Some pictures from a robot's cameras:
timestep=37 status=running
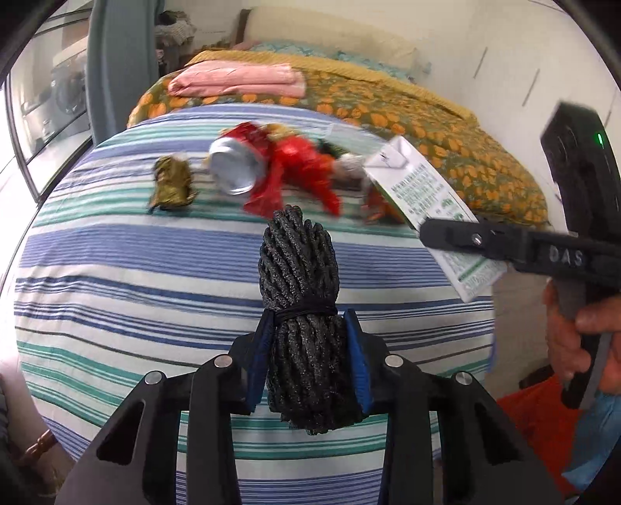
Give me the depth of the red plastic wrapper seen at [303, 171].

9.9 inches

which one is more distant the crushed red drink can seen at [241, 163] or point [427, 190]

the crushed red drink can seen at [241, 163]

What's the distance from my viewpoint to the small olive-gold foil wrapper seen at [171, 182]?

8.1 inches

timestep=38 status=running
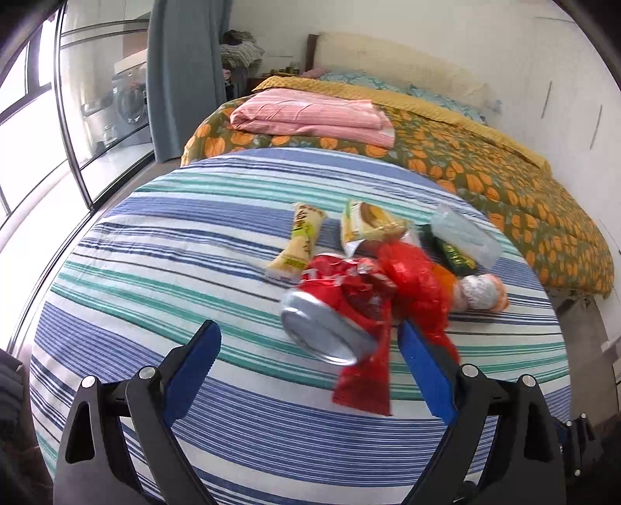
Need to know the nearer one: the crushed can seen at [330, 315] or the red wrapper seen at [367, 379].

the crushed can

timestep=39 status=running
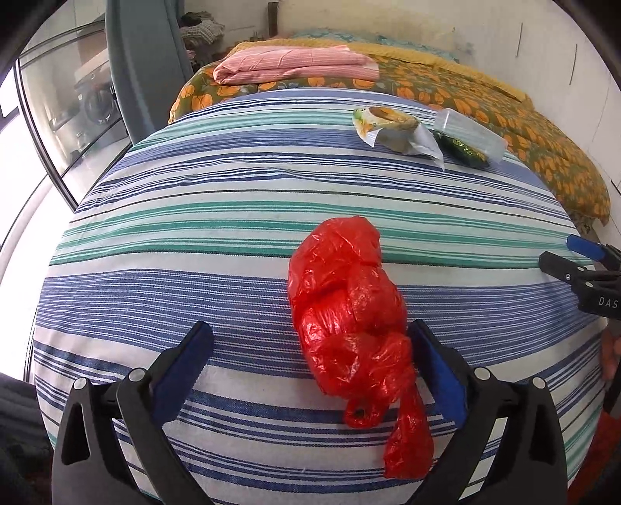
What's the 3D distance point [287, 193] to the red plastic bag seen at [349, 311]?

4.6 inches

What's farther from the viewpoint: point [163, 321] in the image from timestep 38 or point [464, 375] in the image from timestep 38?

point [163, 321] in the image from timestep 38

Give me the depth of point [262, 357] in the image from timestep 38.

6.2 inches

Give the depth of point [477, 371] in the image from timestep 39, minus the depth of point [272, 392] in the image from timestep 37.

-1.4 inches

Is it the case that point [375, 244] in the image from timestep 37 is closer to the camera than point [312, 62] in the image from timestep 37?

yes

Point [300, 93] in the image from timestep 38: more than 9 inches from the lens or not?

yes

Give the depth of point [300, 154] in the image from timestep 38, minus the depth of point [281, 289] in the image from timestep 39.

10.6 inches

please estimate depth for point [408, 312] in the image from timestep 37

7.7 inches

